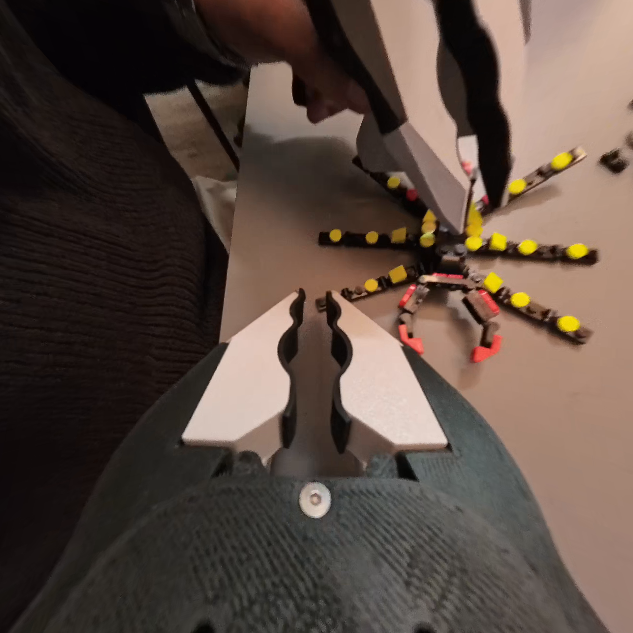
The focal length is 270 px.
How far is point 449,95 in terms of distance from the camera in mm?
134

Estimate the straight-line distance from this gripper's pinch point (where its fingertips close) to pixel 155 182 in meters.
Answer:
0.149

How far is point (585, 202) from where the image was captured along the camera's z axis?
16.2 centimetres

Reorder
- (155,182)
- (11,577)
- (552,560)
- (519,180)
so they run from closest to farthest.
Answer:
(552,560) → (11,577) → (519,180) → (155,182)

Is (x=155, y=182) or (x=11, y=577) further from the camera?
(x=155, y=182)

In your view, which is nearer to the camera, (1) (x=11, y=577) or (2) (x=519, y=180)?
(1) (x=11, y=577)

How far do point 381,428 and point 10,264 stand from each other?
0.171m

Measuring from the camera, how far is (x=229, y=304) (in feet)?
0.615

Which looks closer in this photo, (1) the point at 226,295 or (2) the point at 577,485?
(2) the point at 577,485

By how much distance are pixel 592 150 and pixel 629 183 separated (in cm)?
3.0

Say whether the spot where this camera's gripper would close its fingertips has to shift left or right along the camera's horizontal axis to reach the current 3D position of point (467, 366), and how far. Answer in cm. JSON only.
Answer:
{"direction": "right", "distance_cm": 8.5}

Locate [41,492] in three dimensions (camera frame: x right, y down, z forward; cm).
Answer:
(-12.7, 8.1, 12.2)

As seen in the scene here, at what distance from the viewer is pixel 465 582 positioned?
0.133 ft

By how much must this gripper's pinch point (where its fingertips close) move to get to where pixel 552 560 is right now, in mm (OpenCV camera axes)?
(41, 57, -107)

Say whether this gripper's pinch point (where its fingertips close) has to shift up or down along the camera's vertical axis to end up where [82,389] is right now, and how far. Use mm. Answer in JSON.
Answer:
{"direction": "down", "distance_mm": 51}

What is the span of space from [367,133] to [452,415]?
0.143 m

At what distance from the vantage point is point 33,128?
13.6cm

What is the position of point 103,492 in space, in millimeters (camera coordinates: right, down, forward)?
(-43, 36, 54)

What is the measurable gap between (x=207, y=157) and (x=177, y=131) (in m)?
0.277

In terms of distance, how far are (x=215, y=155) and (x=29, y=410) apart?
1399mm

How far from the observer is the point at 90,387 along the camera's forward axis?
133mm

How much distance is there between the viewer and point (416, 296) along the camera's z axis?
153 mm

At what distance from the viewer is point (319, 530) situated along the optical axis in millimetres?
46

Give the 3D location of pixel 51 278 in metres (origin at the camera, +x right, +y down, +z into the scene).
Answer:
(-0.128, -0.018, 0.129)

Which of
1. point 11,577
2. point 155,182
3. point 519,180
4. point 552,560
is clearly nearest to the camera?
point 552,560

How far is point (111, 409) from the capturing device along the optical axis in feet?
0.457
